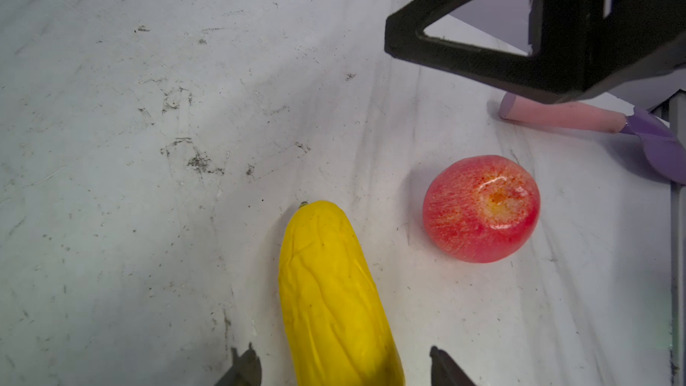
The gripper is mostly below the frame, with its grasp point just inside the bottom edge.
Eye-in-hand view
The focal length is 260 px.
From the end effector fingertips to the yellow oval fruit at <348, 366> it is 5 mm.
